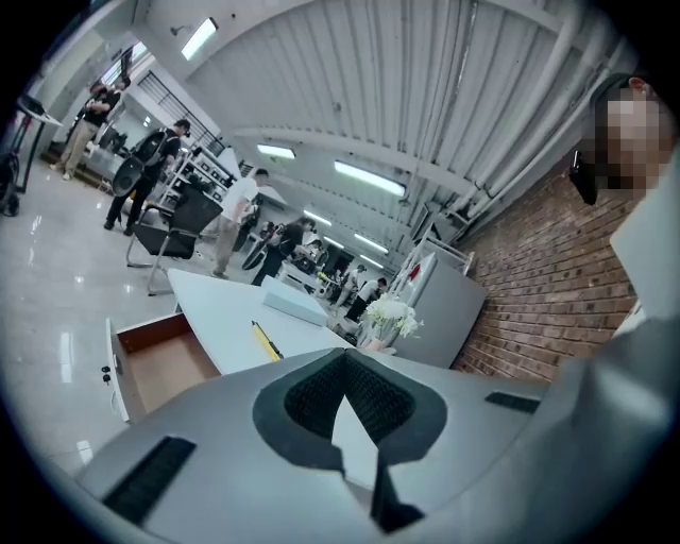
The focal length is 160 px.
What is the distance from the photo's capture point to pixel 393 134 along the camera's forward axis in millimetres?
1714

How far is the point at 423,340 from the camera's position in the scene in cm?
105.6

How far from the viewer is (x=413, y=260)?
5.604ft

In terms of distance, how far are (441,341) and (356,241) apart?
436.0cm

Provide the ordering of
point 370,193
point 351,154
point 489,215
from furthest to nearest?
point 370,193 > point 351,154 > point 489,215

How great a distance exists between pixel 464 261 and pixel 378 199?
2433 mm

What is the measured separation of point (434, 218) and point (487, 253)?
1.270m

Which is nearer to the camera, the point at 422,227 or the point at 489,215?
the point at 489,215

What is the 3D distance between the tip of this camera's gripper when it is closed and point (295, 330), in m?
0.534

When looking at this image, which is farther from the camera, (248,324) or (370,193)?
(370,193)

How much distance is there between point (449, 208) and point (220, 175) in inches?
204.90

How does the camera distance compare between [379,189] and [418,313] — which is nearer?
[418,313]

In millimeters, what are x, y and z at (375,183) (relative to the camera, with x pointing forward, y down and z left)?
(2297, -1344, -507)

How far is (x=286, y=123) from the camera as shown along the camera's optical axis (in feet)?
7.657

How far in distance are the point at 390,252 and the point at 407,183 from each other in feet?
8.682

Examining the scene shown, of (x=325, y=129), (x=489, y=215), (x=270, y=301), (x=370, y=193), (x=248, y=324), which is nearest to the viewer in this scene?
(x=248, y=324)

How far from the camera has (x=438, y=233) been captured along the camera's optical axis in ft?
7.524

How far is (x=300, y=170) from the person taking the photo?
383.1 centimetres

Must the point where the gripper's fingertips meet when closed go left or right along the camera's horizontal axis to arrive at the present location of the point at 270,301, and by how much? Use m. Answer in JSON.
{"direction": "left", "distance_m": 0.309}

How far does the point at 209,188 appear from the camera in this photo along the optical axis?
3.163 m

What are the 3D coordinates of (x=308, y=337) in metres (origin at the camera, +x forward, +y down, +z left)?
(0.587, 0.261, 0.132)

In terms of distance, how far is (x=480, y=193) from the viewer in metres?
1.480

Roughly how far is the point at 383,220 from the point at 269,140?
3.472m

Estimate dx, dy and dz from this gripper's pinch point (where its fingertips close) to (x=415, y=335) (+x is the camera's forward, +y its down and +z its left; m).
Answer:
(0.964, 0.427, -0.527)

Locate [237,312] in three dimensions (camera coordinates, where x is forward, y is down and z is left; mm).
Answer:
(441, 135, 328)

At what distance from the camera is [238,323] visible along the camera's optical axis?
1.297ft

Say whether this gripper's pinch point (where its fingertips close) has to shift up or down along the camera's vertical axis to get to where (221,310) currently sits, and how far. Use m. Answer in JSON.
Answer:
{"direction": "down", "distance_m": 0.065}
